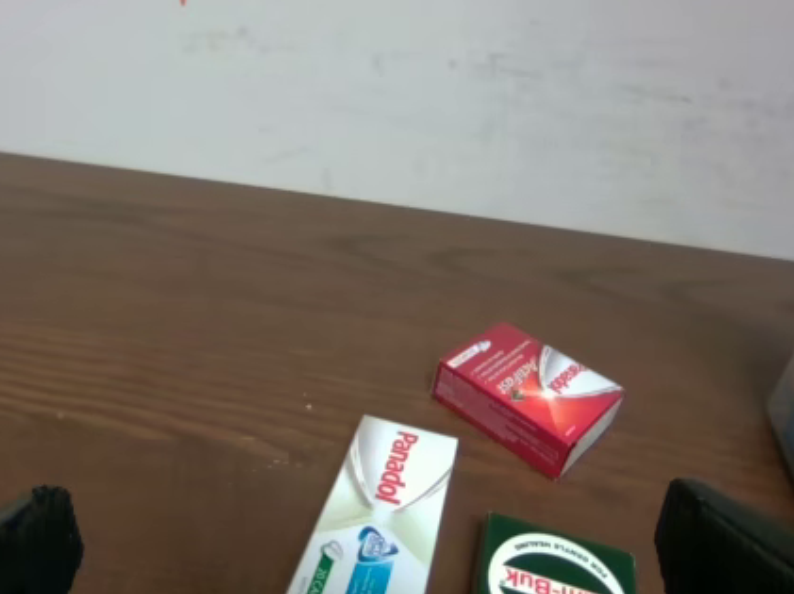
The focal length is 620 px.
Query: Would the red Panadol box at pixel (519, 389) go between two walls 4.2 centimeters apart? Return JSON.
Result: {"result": false}
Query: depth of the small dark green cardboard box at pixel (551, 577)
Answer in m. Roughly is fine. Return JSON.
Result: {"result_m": 0.25}
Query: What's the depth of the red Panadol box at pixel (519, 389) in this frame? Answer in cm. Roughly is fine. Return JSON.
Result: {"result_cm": 34}
